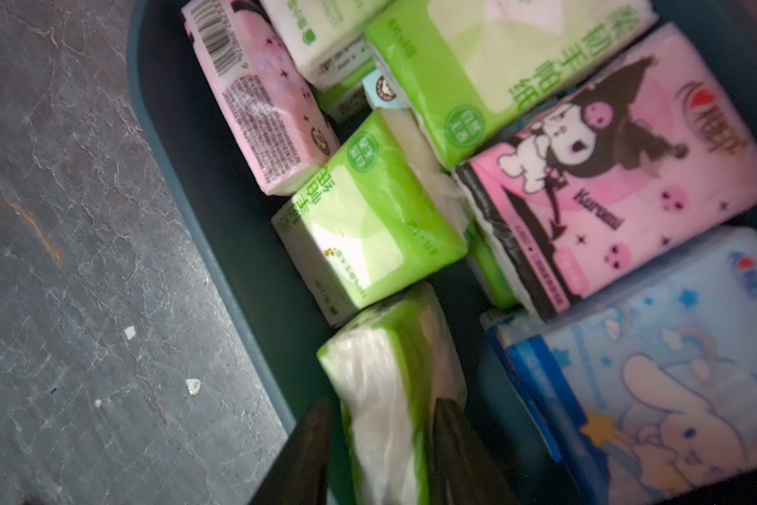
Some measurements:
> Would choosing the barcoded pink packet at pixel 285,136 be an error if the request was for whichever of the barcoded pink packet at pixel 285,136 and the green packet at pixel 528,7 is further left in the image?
no
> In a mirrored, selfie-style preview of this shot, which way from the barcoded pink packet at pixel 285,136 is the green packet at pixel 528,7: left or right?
left
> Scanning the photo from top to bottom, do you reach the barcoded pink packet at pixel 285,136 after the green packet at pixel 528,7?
yes
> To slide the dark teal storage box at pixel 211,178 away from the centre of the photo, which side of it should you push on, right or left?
right
